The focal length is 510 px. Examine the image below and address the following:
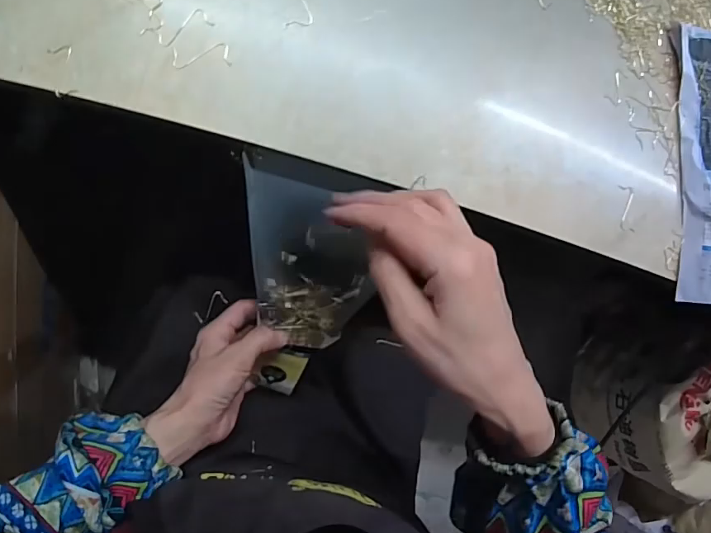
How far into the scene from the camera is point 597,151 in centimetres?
38.2

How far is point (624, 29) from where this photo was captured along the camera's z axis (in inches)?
15.38

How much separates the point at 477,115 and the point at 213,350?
27.0 cm

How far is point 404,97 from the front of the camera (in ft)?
1.113

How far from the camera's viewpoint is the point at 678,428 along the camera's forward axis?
0.686 meters

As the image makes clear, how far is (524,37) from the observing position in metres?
0.362

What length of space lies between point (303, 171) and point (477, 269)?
148 mm

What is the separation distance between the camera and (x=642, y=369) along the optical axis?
79.6cm

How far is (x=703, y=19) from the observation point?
1.388 feet

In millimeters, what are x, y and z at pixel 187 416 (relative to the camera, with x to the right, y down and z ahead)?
(-122, 113, 351)

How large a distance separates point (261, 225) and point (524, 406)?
226 millimetres

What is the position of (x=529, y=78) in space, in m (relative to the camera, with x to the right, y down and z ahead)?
(0.139, -0.145, 0.365)

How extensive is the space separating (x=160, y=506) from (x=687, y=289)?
0.460m

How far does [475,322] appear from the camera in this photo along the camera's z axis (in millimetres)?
245

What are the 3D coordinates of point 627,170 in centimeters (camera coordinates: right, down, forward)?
(23.8, -7.9, 39.0)

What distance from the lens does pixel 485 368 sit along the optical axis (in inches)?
9.82
